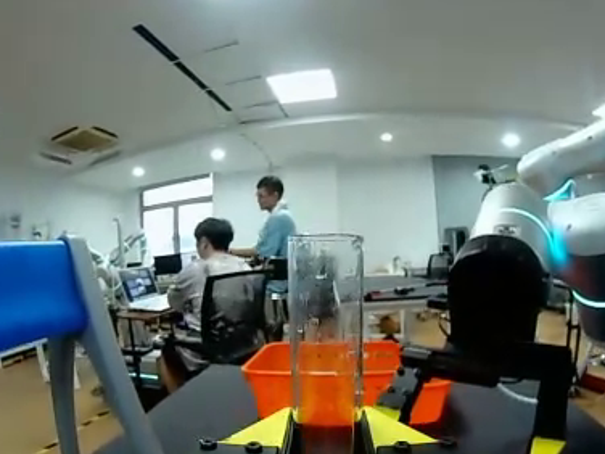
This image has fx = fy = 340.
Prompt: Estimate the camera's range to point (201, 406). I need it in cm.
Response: Close to 49.4 cm.

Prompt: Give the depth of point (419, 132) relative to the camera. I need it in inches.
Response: I'd say 166.5 in.

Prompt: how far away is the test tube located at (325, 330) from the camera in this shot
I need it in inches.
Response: 3.4 in or so.

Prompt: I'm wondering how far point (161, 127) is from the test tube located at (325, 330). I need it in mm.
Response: I get 4186 mm.

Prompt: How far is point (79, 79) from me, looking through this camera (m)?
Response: That's 2.268 m.

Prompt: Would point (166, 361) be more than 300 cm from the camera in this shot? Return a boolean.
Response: False

